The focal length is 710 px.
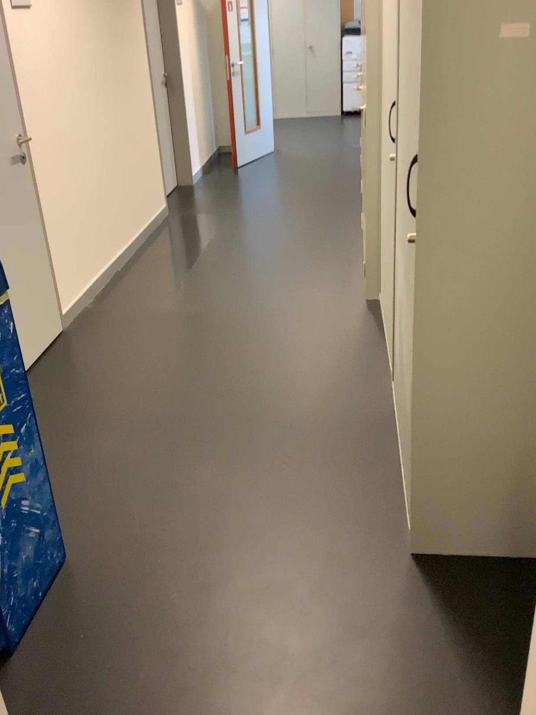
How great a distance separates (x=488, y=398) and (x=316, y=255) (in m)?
2.90

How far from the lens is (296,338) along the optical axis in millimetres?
3519

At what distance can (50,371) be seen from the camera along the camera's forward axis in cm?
335

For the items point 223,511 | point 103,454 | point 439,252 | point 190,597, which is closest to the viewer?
point 439,252

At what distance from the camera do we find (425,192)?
1.71m

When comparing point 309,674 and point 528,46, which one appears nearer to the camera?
point 528,46

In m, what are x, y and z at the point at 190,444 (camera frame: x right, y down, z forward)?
(-0.30, 0.33, 2.71)

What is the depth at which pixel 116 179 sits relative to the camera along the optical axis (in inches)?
181

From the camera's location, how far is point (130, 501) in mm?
2409

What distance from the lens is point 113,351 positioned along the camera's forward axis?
11.5 feet

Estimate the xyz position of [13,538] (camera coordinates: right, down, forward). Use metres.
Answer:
(-0.66, 0.47, 1.84)

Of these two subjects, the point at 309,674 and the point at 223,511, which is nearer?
the point at 309,674

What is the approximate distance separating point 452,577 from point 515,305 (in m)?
0.82

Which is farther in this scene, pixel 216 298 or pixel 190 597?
pixel 216 298

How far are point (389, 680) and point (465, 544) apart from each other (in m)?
0.52

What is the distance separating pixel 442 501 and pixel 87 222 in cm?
283

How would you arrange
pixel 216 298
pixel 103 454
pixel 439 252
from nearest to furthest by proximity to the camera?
1. pixel 439 252
2. pixel 103 454
3. pixel 216 298

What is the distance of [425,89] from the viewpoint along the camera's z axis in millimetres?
1549

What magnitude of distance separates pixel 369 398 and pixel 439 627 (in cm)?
122

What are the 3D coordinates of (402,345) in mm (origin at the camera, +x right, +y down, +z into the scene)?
(380, -35, 2000)

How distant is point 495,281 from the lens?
1.72 meters

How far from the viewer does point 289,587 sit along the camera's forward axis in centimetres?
203

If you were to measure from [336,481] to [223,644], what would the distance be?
2.53 ft
